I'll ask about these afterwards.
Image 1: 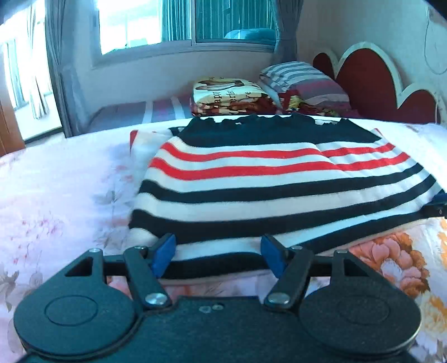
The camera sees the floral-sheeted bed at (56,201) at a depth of 20 centimeters.
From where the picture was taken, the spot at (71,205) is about 19 centimeters away.
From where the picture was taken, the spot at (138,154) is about 25 centimeters away.
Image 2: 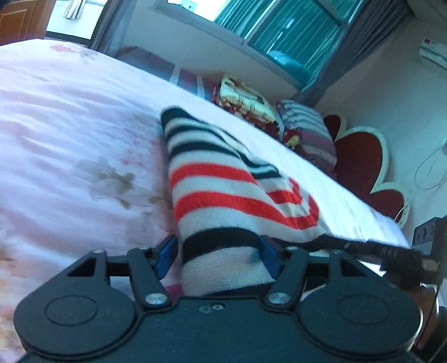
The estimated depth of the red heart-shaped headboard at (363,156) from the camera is 146 centimeters.
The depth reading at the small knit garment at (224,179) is 18 centimeters.
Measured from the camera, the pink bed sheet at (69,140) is 17 centimeters away.
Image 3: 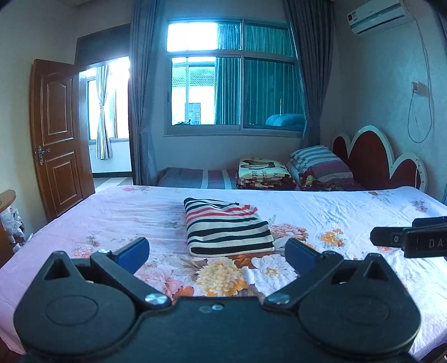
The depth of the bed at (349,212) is 71 centimeters.
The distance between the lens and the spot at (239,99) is 220 centimeters.
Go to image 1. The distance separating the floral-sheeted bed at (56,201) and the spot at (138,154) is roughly 13 centimeters.
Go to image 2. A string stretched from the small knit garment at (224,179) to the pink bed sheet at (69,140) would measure 17 centimeters.
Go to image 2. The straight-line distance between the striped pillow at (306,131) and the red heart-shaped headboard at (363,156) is 60 centimeters.
